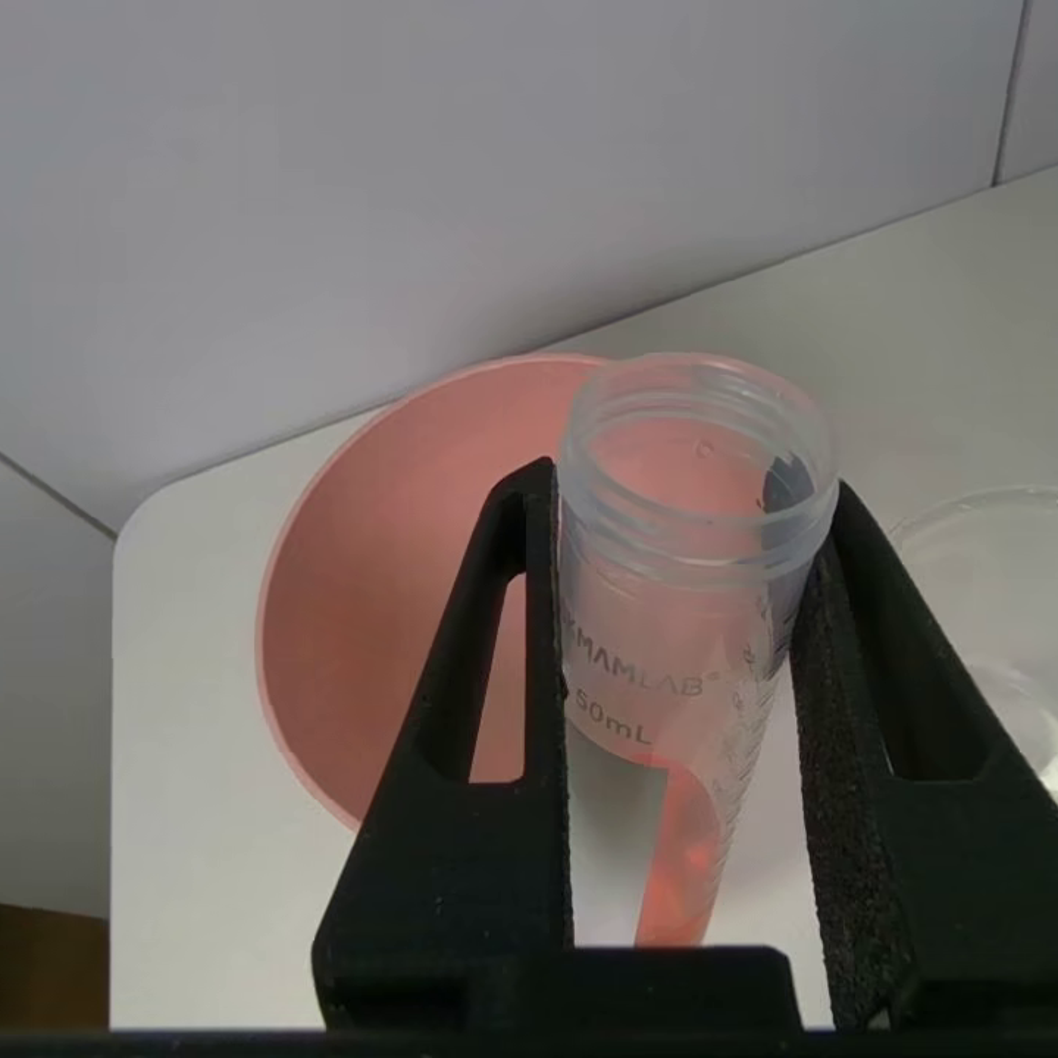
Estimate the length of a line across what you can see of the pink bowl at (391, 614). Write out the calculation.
Physical size ≈ 12.7 cm
Edges: (282, 750), (485, 363)
Apparent size = √((485 − 282)² + (750 − 363)²) = 437 px
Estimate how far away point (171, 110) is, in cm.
26.5
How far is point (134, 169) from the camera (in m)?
0.277
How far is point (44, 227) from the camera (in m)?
0.285
